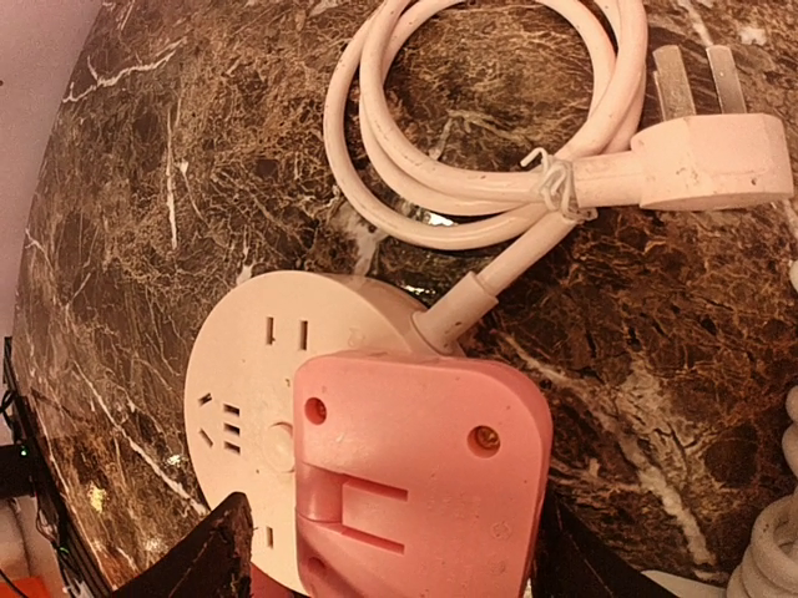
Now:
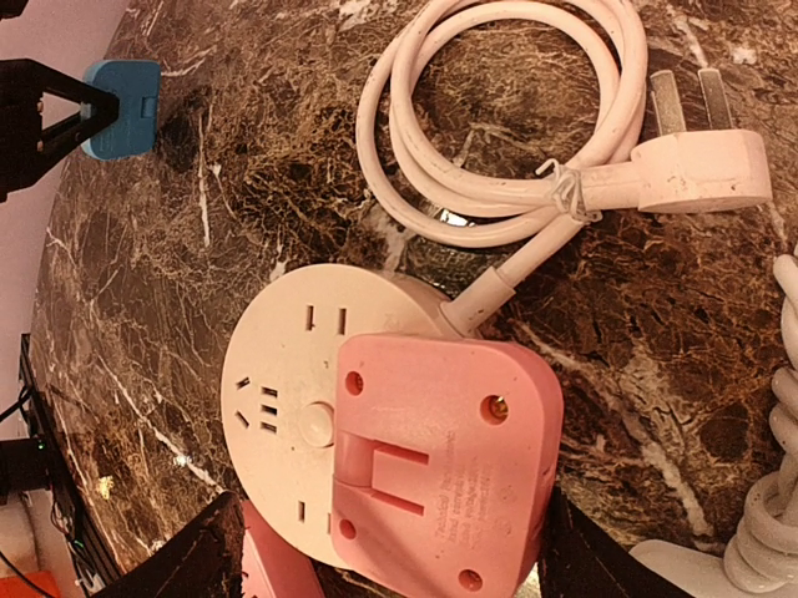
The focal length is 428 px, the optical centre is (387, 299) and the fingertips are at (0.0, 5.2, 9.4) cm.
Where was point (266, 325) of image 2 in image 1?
[225, 338]
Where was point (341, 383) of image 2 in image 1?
[299, 410]
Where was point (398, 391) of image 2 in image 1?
[367, 420]
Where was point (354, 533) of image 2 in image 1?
[324, 572]
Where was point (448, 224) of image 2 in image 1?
[423, 224]
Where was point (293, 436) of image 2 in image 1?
[257, 458]
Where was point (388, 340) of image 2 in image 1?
[353, 363]
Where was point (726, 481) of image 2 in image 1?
[731, 508]
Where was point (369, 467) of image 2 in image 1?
[337, 502]
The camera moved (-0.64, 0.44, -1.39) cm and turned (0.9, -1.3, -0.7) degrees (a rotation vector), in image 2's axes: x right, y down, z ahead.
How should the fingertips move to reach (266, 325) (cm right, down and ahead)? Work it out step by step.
Same point in image 1: (225, 338)
Lens distortion: too large to triangulate
Estimated depth ≈ 14.0 cm
Right of the camera ≈ -4.1 cm
Down from the camera ≈ 0.9 cm
Offset = (right, down, depth) - fingertips = (-4.1, 0.9, 14.0) - (0.0, 5.2, 9.4) = (-4.1, -4.3, 4.6) cm
Would the fingertips close on that exact spot? no
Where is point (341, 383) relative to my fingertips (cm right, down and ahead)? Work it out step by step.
Same point in image 1: (299, 410)
Lens distortion: small
With the camera's turn undone = (299, 410) rotated by (-0.9, 1.3, 0.7) degrees = (307, 416)
Disparity in x = 307 - 341 = -34 px
Pixels from centre = 307 - 387 = -80 px
Depth = (focal length · move right - pixels from centre · move ahead) / disparity = (428 · (-0.64) - (-80) · (-1.39)) / (-34) = (-273.92 - 111.2) / (-34) = -385.12 / (-34) = 11.3 cm
Right of the camera = (x - centre x) · depth / focal length = (341 - 387) · 11.3 / 428 = -1.2 cm
Down from the camera = (y - centre y) · depth / focal length = (383 - 299) · 11.3 / 428 = 2.2 cm
Offset = (right, down, depth) - fingertips = (-1.2, 2.2, 11.3) - (0.0, 5.2, 9.4) = (-1.2, -3.0, 1.9) cm
Would the fingertips close on that exact spot? no
